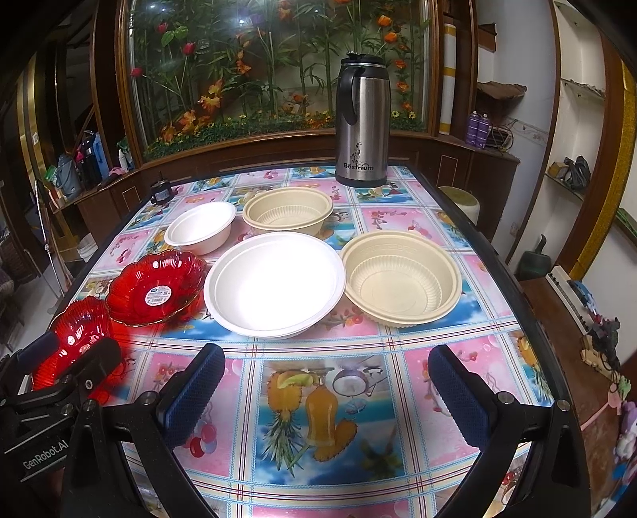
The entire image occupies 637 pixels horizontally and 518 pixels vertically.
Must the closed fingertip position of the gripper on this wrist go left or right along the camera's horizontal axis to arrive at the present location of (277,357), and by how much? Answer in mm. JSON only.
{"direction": "left", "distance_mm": 49}

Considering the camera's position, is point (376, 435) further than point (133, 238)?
No

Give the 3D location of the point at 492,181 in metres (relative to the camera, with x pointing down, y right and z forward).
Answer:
(-0.564, 1.021, 1.162)

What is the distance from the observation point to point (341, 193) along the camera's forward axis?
504mm

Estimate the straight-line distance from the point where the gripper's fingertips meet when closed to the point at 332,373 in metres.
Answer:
0.110

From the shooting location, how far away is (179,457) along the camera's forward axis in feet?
0.480

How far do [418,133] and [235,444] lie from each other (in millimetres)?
1497

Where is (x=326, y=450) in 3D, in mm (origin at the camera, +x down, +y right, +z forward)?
(145, 1, 164)

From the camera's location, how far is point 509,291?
28.2cm

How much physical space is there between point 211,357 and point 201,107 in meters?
1.435

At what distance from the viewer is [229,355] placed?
23.7 cm

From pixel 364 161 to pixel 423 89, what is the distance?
1.078m

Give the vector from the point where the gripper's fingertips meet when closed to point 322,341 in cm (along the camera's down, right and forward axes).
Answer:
(3.4, -0.4, 12.1)

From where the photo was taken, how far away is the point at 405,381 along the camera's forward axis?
0.210m

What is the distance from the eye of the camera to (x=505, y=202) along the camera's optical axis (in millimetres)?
1256

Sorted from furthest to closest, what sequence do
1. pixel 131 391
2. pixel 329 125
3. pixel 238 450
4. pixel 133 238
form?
pixel 329 125 > pixel 133 238 > pixel 131 391 > pixel 238 450

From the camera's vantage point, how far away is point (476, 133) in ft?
3.371

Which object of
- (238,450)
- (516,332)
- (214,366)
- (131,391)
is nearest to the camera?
(214,366)

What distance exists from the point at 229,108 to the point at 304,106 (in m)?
0.419

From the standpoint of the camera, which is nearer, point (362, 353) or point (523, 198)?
point (362, 353)

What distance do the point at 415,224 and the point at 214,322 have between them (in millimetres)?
356

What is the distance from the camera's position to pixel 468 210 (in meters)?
1.036

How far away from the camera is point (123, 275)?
0.277 metres

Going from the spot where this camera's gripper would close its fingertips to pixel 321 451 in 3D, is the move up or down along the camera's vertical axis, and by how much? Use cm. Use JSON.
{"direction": "down", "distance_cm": 10.9}

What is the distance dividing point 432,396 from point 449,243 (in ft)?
0.862

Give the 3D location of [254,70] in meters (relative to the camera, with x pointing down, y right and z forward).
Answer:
(-1.062, -0.369, 0.910)
